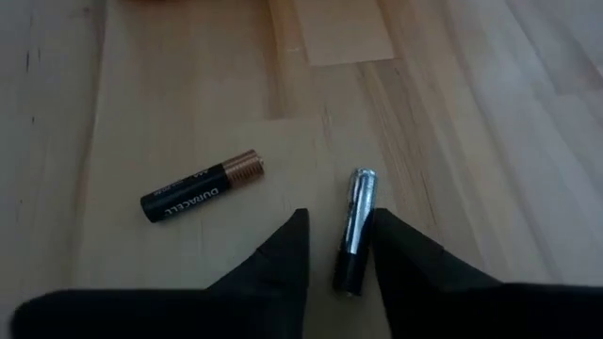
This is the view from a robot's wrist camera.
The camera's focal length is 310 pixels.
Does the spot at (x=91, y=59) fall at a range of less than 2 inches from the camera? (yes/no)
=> no
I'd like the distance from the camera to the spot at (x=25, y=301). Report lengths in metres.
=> The spot at (x=25, y=301) sits about 0.090 metres away.
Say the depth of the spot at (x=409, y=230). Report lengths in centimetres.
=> Close to 8.6 centimetres.
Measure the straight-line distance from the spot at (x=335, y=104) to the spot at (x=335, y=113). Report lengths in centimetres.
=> approx 0.4 centimetres
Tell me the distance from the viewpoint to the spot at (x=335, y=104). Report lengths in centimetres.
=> Looks like 11.8 centimetres.
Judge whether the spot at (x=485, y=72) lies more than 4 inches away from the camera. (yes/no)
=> yes
